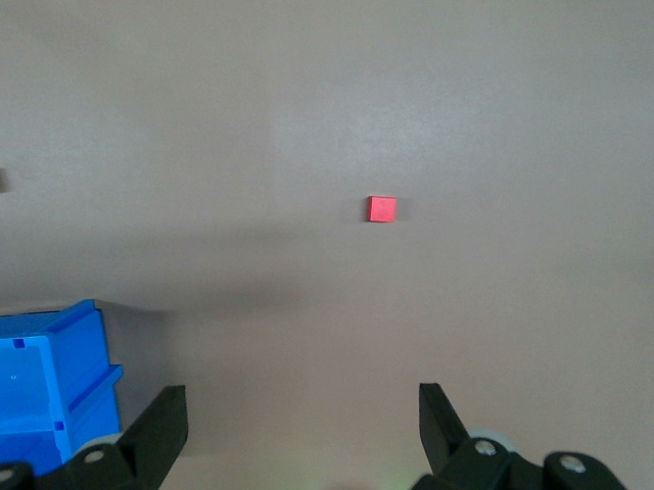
Question: Tell me how far into the scene the red cube located at (381, 210) sits, measured from the camera. I need it in metres. Return JSON.
Answer: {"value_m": 0.582}

Question: So how far away from us is the empty blue bin located at (51, 377) in this picture? I need it in metres. Return JSON.
Answer: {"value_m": 0.488}

Question: Next, the distance between the empty blue bin located at (51, 377) and the red cube located at (381, 210). I need it in metres. Return JSON.
Answer: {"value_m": 0.484}

Question: Quick check: how far is the spot at (458, 333) from the spot at (348, 462)? I need it in metres. Return JSON.
Answer: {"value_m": 0.300}

Question: Give me the depth of the spot at (348, 462). I need it in metres. Return JSON.
Answer: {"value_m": 0.692}

Question: What depth would a depth sensor at the camera report for the spot at (638, 329)? I need it in metres. Return JSON.
Answer: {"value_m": 0.654}

